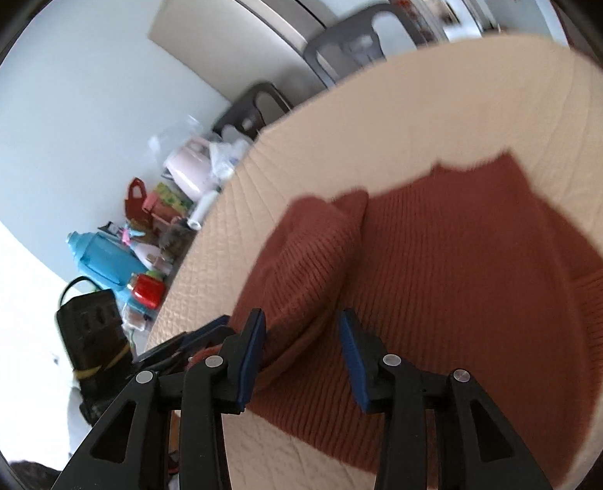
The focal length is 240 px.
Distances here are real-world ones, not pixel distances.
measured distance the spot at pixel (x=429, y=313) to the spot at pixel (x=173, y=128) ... 1203 mm
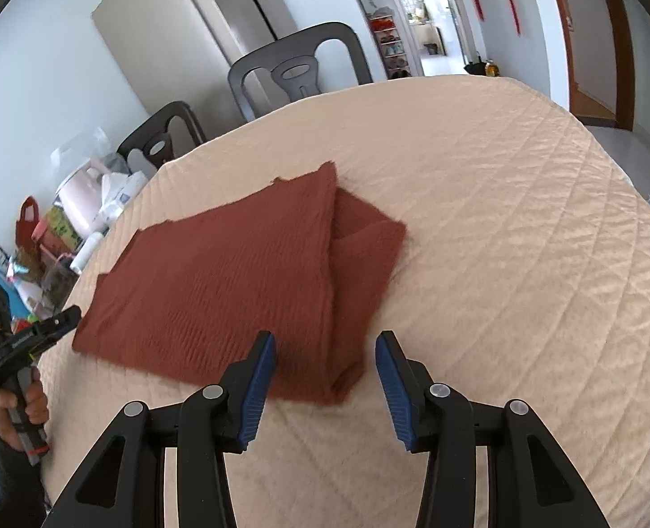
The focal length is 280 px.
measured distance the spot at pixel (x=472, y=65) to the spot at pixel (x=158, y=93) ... 3271 mm
